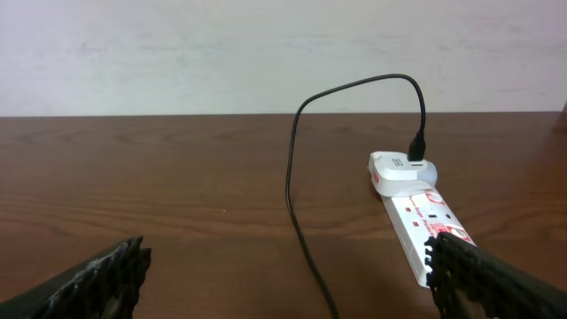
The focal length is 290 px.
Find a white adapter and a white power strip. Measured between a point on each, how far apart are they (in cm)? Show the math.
White adapter: pixel (404, 178), depth ≈ 32.1 cm
White power strip: pixel (422, 216), depth ≈ 30.5 cm
Difference in the image plane ≈ 4.1 cm
Depth difference = 32.1 − 30.5 = 1.6 cm
Straight-line distance = √(difference in the image plane² + depth difference²) = √(4.1² + 1.6²) = 4.4 cm
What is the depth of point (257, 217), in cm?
35.3
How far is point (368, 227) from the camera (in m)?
0.33
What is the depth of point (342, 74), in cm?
57.7
